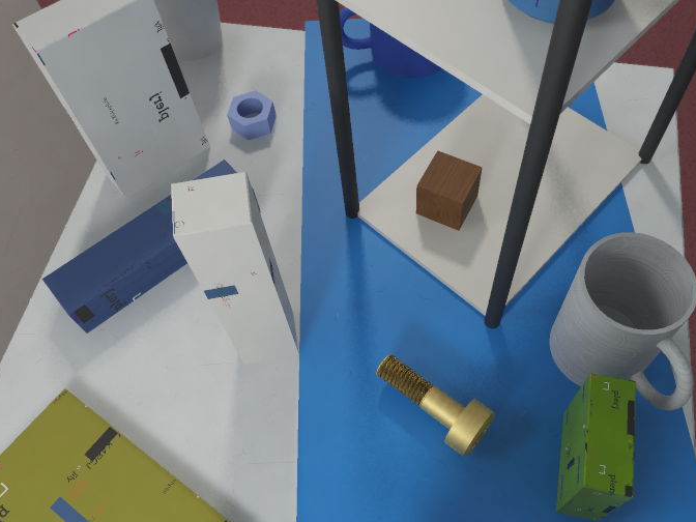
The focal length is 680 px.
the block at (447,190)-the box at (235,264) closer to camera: The box
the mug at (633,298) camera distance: 50.5 centimeters
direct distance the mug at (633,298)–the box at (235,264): 30.0 centimeters
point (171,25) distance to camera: 66.3 centimeters
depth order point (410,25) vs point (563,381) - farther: Point (563,381)
